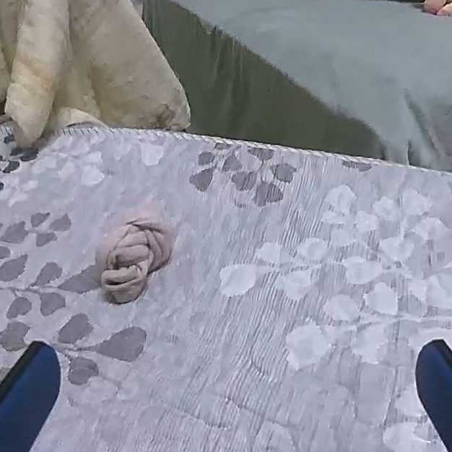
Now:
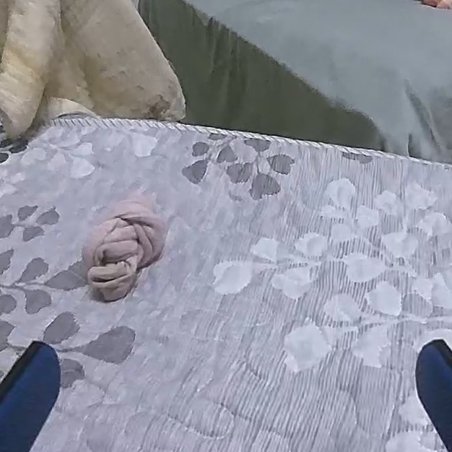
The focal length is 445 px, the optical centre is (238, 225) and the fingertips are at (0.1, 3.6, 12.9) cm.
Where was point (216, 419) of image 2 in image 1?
[223, 412]
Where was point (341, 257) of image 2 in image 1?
[341, 260]
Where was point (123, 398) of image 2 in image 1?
[136, 393]
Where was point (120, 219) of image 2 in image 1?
[132, 225]
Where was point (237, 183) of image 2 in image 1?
[242, 191]
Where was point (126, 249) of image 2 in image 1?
[137, 253]
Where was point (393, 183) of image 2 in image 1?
[391, 189]
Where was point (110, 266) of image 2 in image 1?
[122, 269]
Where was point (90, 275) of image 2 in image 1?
[103, 278]
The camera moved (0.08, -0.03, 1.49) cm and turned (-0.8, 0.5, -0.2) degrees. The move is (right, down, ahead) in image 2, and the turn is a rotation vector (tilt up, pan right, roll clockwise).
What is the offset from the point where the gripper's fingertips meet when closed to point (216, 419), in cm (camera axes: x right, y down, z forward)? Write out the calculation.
In image 1: (223, 412)
Lens distortion: too large to triangulate
Depth by eye ≈ 18.3 cm
Right of the camera ≈ -1.0 cm
Down from the camera ≈ 8.6 cm
From the fingertips = (right, down, depth) - fingertips = (-1.0, 8.6, 18.3) - (0.1, 3.6, 12.9) = (-1.1, 5.0, 5.4) cm
Would closing now pinch that exact spot? no
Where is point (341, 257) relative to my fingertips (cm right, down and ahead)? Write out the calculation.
In image 1: (341, 260)
Lens distortion: small
With the camera's turn undone = (341, 260) rotated by (0.8, -0.5, 0.2) degrees = (337, 254)
Parallax in x = 337 - 341 = -4 px, too small to triangulate
Depth by eye ≈ 25.0 cm
Right of the camera = (x - centre x) × depth / focal length = (341 - 238) × 25.0 / 445 = 5.8 cm
Down from the camera = (y - centre y) × depth / focal length = (257 - 225) × 25.0 / 445 = 1.8 cm
From the fingertips = (right, down, depth) - fingertips = (5.8, 1.8, 25.0) - (0.1, 3.6, 12.9) = (5.7, -1.8, 12.1) cm
Would closing now pinch that exact spot? no
